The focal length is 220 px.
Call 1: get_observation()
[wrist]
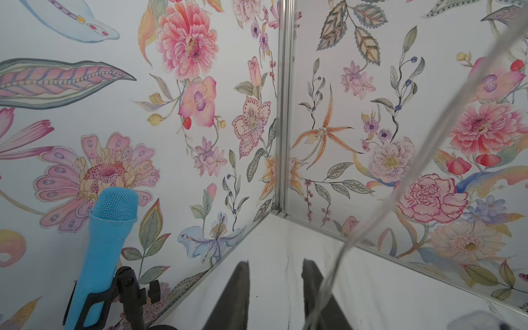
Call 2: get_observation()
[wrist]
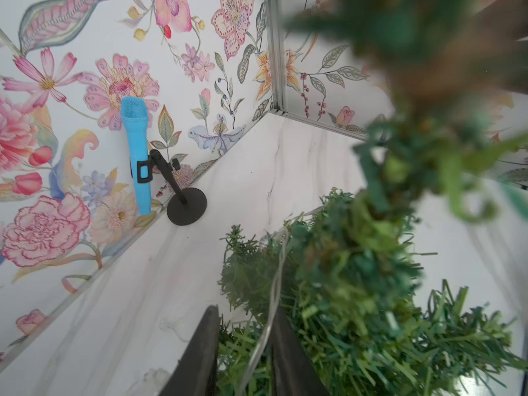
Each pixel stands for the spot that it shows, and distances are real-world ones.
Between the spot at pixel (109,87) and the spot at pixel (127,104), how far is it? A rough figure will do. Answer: 8 cm.
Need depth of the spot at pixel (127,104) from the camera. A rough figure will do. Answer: 37 cm.
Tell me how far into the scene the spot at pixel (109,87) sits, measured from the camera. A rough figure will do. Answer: 40 cm.
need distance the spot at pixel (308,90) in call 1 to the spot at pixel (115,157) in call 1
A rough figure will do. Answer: 50 cm.
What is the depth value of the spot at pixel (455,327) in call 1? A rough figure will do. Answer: 42 cm.
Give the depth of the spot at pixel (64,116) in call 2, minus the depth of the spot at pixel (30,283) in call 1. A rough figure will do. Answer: 7 cm.
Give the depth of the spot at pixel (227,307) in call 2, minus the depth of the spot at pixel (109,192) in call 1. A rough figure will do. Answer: 17 cm.
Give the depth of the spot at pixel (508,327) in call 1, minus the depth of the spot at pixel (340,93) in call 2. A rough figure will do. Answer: -29 cm.
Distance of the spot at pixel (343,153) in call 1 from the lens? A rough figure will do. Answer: 63 cm.
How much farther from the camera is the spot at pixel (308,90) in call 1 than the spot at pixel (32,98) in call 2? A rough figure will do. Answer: 31 cm.
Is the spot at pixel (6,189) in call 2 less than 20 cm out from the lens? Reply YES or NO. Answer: NO.
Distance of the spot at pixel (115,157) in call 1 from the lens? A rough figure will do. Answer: 34 cm.
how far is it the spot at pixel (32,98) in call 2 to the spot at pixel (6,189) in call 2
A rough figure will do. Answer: 15 cm.
